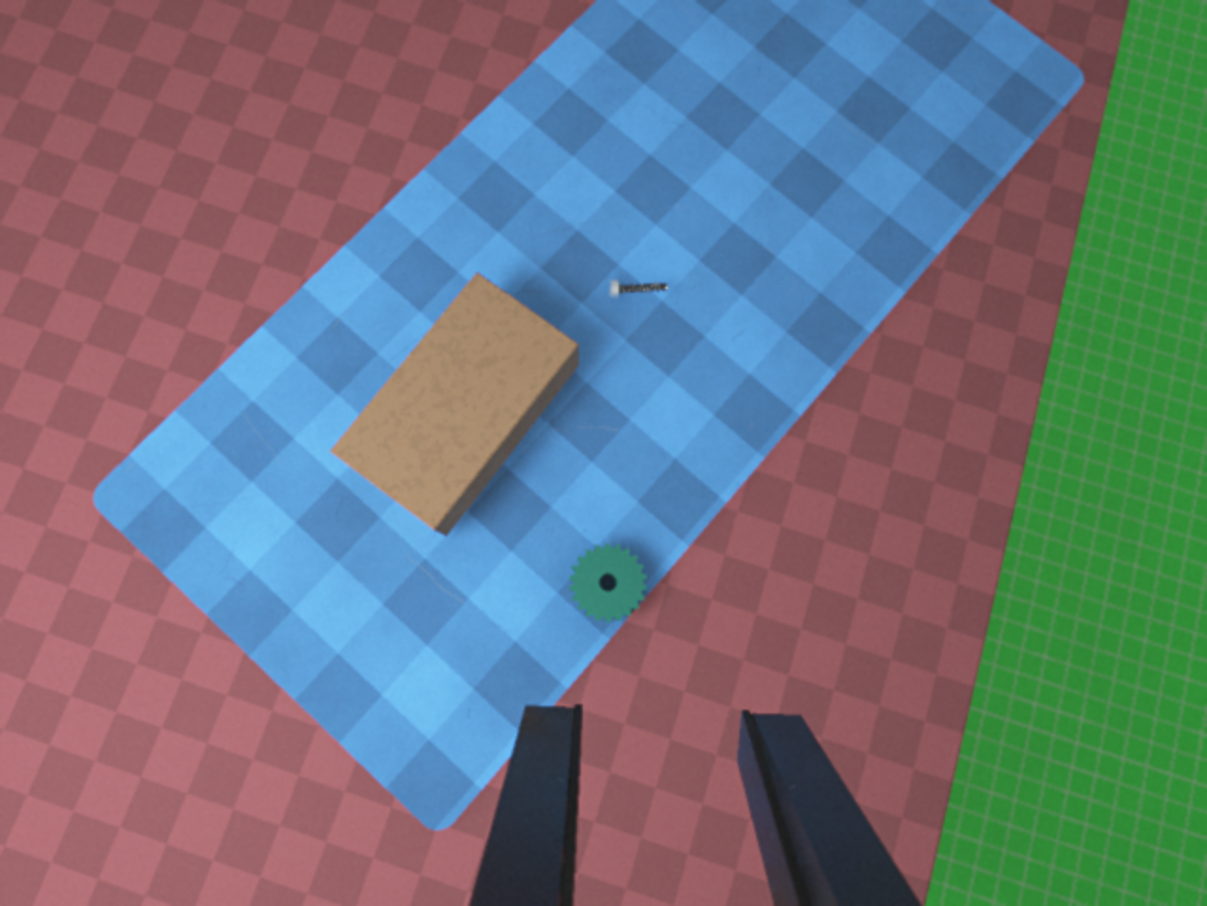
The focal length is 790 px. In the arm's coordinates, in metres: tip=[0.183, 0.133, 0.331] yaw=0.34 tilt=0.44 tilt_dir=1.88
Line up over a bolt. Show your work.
Bolt: pixel (634, 287)
Where the gripper would land: (604, 642)
Offset right in the image ≈ 0.009 m
Offset up in the image ≈ 0.178 m
Image right, in the arm's axes = (cos(yaw), sin(yaw)) = (cos(0.34), sin(0.34)) = (0.943, 0.333)
Image up, in the arm's axes = (-sin(yaw), cos(yaw)) = (-0.333, 0.943)
Move = offset right × image right + offset up × image up = 0.009 × (0.943, 0.333) + 0.178 × (-0.333, 0.943) = (-0.051, 0.171) m
Goal = tip + move = (0.183, 0.133) + (-0.051, 0.171) = (0.132, 0.304) m
Length of the move = √((-0.051)² + 0.171²) = 0.178 m
Lined up before moving (within 0.02 m)? 0.178 ≥ 0.02, so no
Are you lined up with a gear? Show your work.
Gear: pixel (621, 574)
Where the gripper would land: (604, 642)
Offset right in the image ≈ 0.007 m
Offset up in the image ≈ 0.032 m
Image right, in the arm's axes = (cos(yaw), sin(yaw)) = (cos(0.34), sin(0.34)) = (0.943, 0.333)
Image up, in the arm's axes = (-sin(yaw), cos(yaw)) = (-0.333, 0.943)
Move = offset right × image right + offset up × image up = 0.007 × (0.943, 0.333) + 0.032 × (-0.333, 0.943) = (-0.004, 0.033) m
Goal = tip + move = (0.183, 0.133) + (-0.004, 0.033) = (0.179, 0.166) m
Length of the move = √((-0.004)² + 0.033²) = 0.033 m
Lined up (within 0.02 m)? 0.033 ≥ 0.02, so no
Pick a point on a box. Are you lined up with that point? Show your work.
Box: pixel (459, 404)
Where the gripper would land: (604, 642)
Offset right in the image ≈ -0.072 m
Offset up in the image ≈ 0.106 m
Image right, in the arm's axes = (cos(yaw), sin(yaw)) = (cos(0.34), sin(0.34)) = (0.943, 0.333)
Image up, in the arm's axes = (-sin(yaw), cos(yaw)) = (-0.333, 0.943)
Move = offset right × image right + offset up × image up = -0.072 × (0.943, 0.333) + 0.106 × (-0.333, 0.943) = (-0.103, 0.076) m
Goal = tip + move = (0.183, 0.133) + (-0.103, 0.076) = (0.080, 0.209) m
Length of the move = √((-0.103)² + 0.076²) = 0.128 m
Lined up (within 0.02 m)? 0.128 ≥ 0.02, so no
